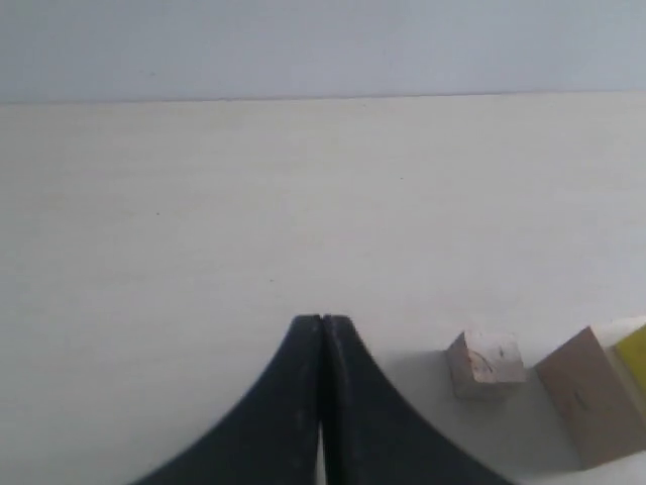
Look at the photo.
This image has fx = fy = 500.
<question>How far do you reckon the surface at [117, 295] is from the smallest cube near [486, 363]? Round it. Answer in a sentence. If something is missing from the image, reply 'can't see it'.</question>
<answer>The smallest cube near [486, 363] lies at a distance from the surface at [117, 295] of about 11 in.</answer>
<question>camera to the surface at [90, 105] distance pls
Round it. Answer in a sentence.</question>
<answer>The z-distance from the camera to the surface at [90, 105] is 21 in.</answer>
